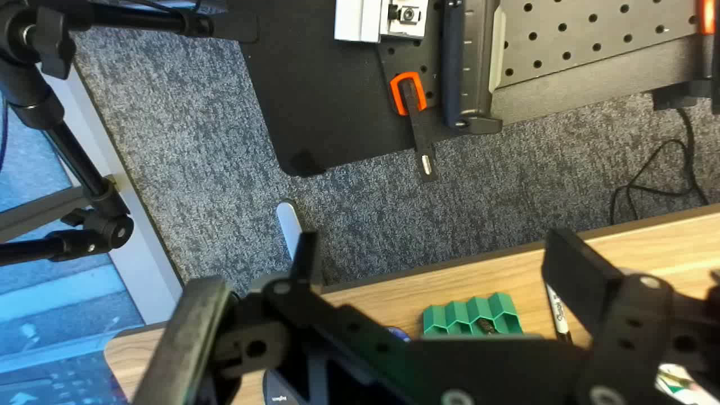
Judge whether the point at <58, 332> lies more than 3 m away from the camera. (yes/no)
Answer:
no
